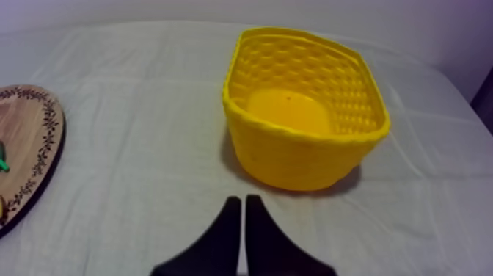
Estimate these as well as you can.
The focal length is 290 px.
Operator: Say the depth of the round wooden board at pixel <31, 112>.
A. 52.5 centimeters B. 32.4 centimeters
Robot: B
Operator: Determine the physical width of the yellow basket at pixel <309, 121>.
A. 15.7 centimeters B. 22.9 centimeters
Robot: A
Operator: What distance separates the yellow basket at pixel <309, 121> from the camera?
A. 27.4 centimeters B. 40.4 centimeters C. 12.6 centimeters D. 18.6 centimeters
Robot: B
